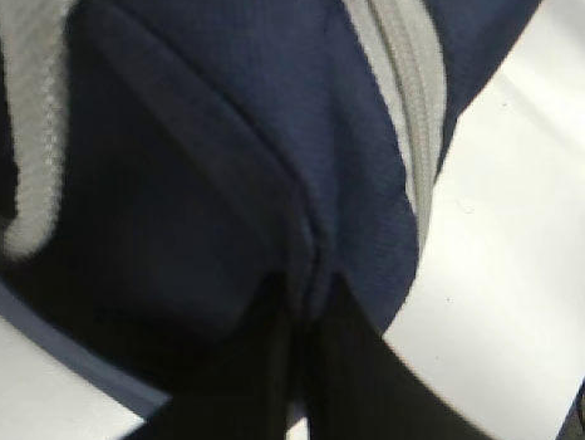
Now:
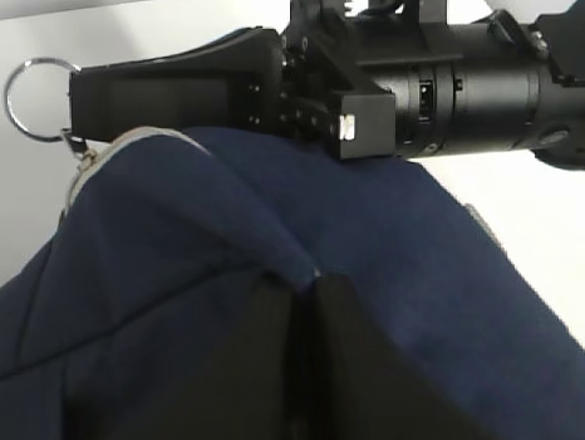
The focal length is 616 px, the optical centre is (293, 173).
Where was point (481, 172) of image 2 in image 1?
out of view
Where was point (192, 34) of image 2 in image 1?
out of view
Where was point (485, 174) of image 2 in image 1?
out of view
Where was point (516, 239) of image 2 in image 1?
out of view
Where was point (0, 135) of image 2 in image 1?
out of view
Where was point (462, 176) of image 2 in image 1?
out of view
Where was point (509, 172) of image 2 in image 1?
out of view
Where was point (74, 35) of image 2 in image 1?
out of view
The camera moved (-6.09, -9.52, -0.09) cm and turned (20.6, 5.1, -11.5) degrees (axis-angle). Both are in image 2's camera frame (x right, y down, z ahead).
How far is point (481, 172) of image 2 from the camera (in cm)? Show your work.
Same point in image 1: out of view, so can't triangulate
Depth ≈ 57.6 cm
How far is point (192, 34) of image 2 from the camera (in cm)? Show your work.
Same point in image 1: out of view, so can't triangulate
Depth ≈ 46.8 cm
